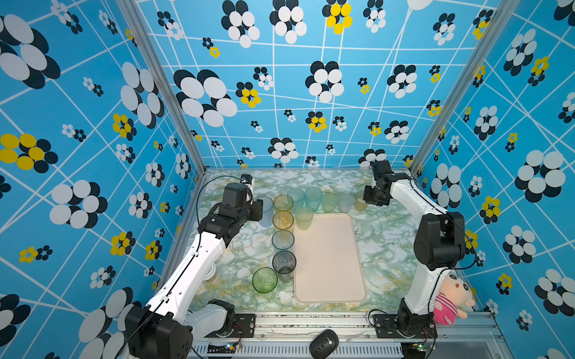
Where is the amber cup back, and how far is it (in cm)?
(287, 203), 97.4 cm
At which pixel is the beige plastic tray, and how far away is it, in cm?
(330, 268), 87.4 cm
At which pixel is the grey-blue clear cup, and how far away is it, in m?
(285, 239), 0.852 m
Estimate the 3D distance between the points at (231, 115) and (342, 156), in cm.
60.8
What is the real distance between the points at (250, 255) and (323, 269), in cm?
30.5
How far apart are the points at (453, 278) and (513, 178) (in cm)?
38.2
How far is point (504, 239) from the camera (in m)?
0.727
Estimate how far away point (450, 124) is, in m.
0.978
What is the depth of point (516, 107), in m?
0.689
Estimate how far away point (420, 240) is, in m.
0.547
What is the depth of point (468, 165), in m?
0.886
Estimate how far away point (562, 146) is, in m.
0.567
